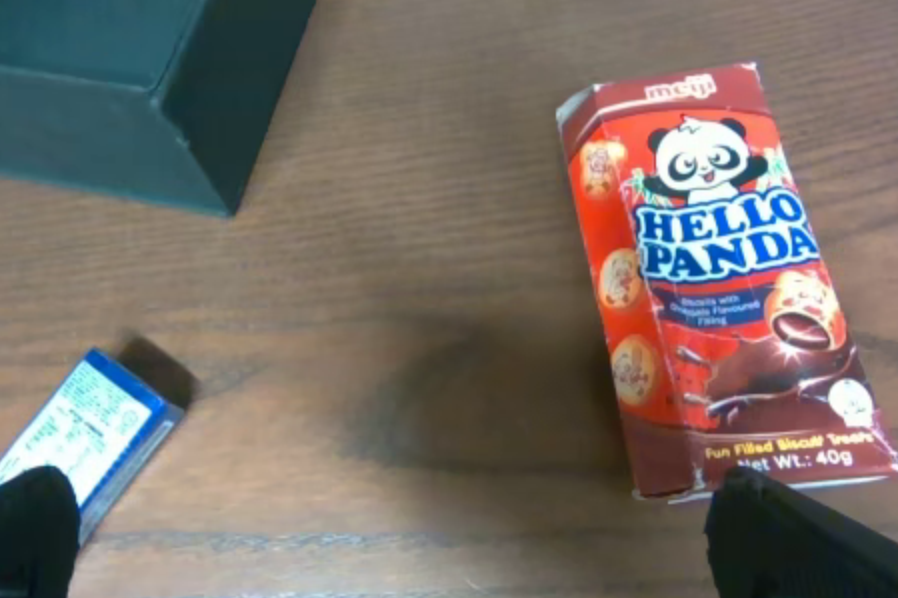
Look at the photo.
Figure out whether the Hello Panda box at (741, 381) lies left or right of the hand.
[A] right
[B] left
A
After a 21 cm push forward along its pointing axis, is the end effector still shy of the Hello Panda box?
[A] Yes
[B] No
B
